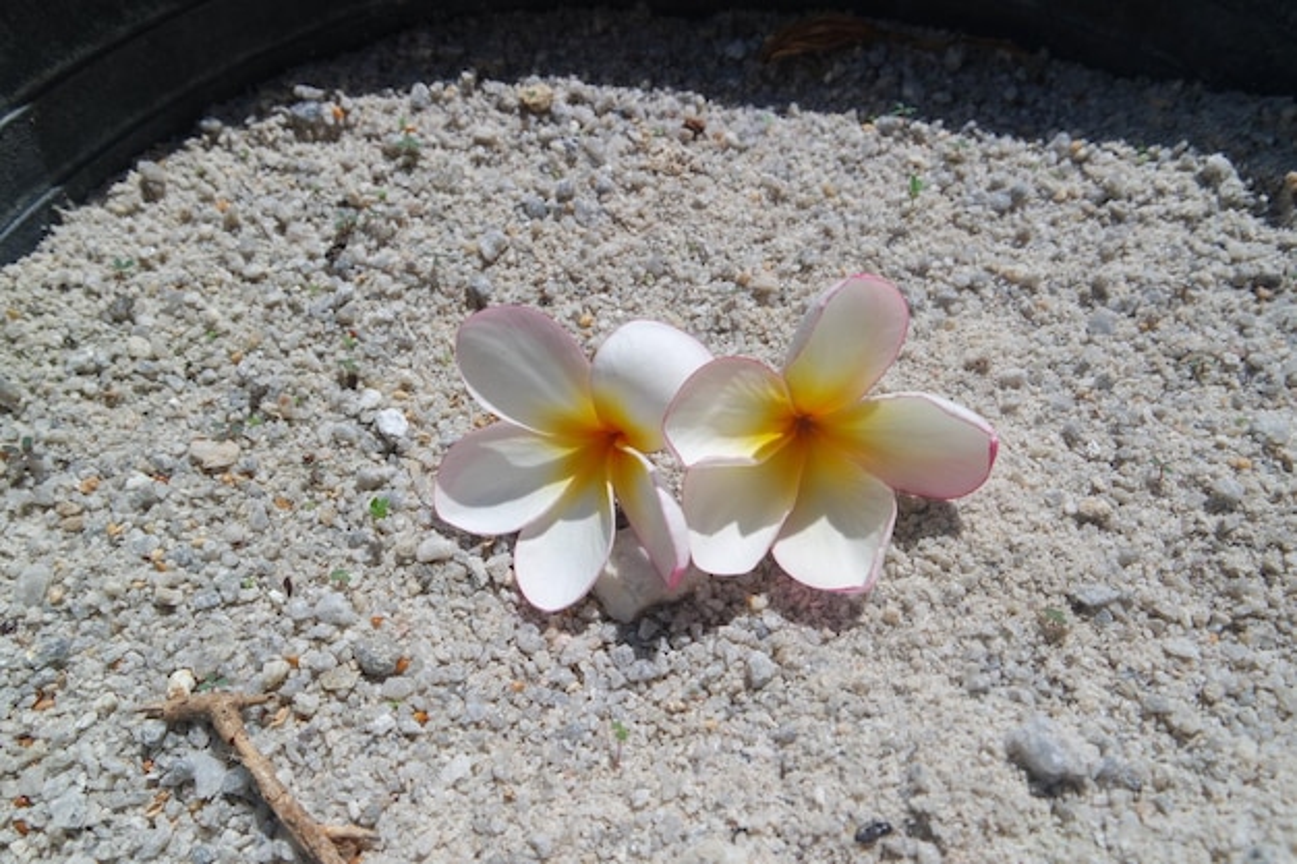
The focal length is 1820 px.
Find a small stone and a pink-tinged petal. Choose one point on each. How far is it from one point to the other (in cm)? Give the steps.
Small stone: pixel (1049, 755), depth ≈ 37.9 cm
Pink-tinged petal: pixel (920, 444), depth ≈ 40.0 cm
Gap across the image ≈ 6.9 cm
Depth gap = 40.0 − 37.9 = 2.1 cm
Distance = √(gap across the image² + depth gap²) = √(6.9² + 2.1²) = 7.2 cm
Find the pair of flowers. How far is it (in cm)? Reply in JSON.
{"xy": [722, 436], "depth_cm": 40.2}
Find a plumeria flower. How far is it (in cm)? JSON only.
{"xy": [819, 446], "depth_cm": 41.3}
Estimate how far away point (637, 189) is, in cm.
48.6
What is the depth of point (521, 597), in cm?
41.8
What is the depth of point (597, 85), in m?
0.509
